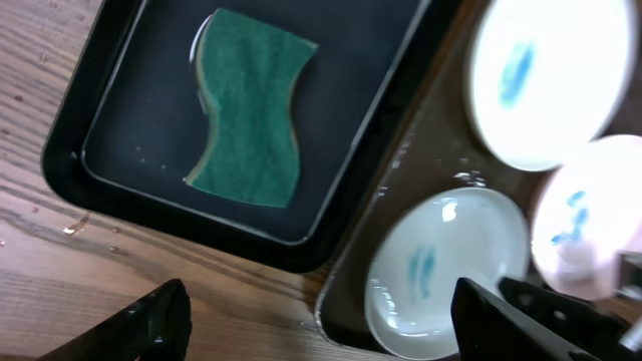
Input: What's the planar correction from the current tool axis to the sponge at [246, 104] in meters?
Output: Approximately 0.050 meters left and 0.023 meters up.
Input: How far forward until the jaws are level with the sponge at [246, 104] in meters?
Output: Around 0.146 meters to go.
